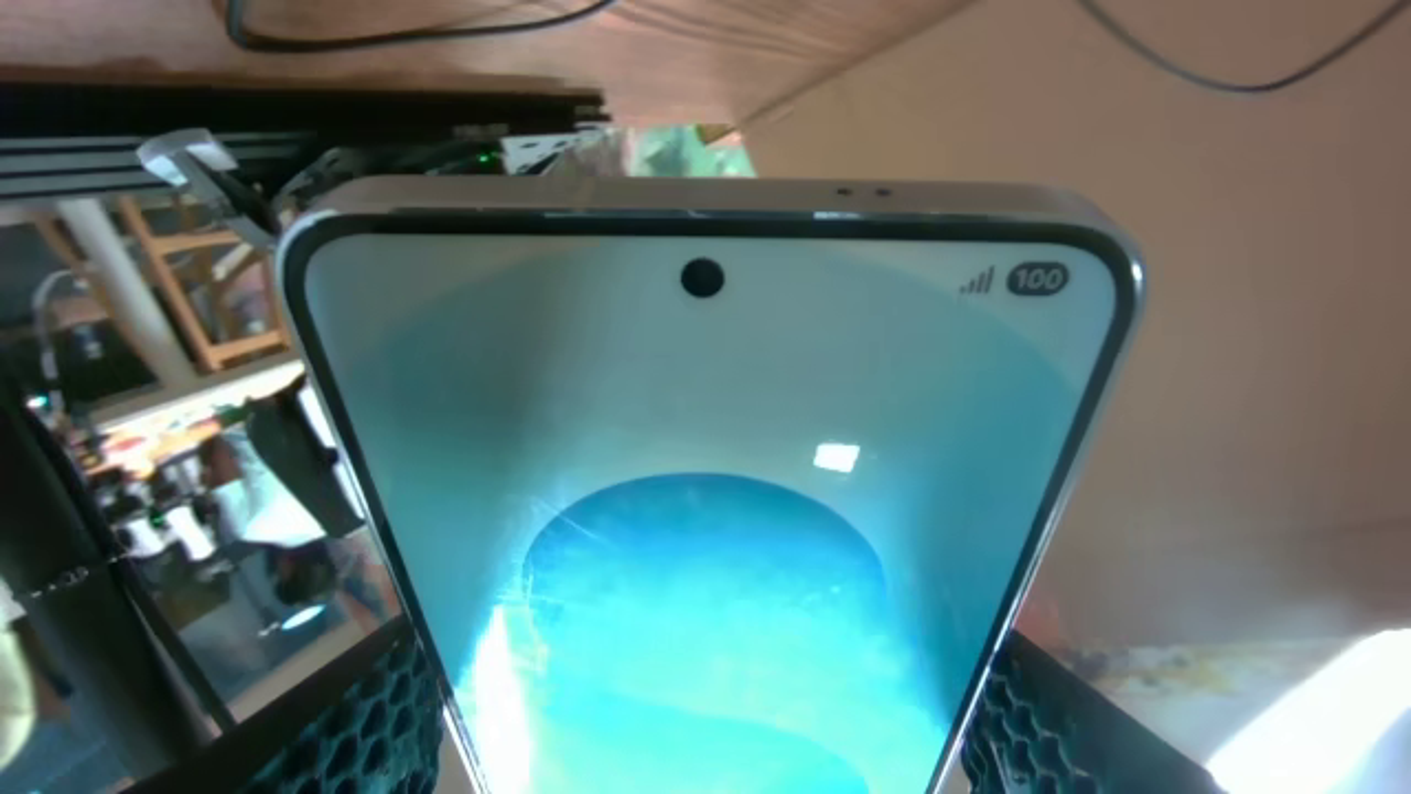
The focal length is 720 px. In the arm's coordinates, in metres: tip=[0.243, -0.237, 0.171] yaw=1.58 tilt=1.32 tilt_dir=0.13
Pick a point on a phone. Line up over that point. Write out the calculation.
Phone: at (713, 398)
Going straight down, the gripper lands at: (699, 652)
Error right in the image ≈ 0.017 m
Error up in the image ≈ 0.023 m
Image right, in the arm's axes = (cos(yaw), sin(yaw)) = (cos(1.58), sin(1.58)) = (-0.009, 1.000)
Image up, in the arm's axes = (-sin(yaw), cos(yaw)) = (-1.000, -0.009)
Move = error right × image right + error up × image up = 0.017 × (-0.009, 1.000) + 0.023 × (-1.000, -0.009) = (-0.023, 0.017) m
Goal = tip + move = (0.243, -0.237) + (-0.023, 0.017) = (0.220, -0.220) m
Distance to move = √((-0.023)² + 0.017²) = 0.029 m
Lined up before moving (within 0.02 m)? 0.029 ≥ 0.02, so no
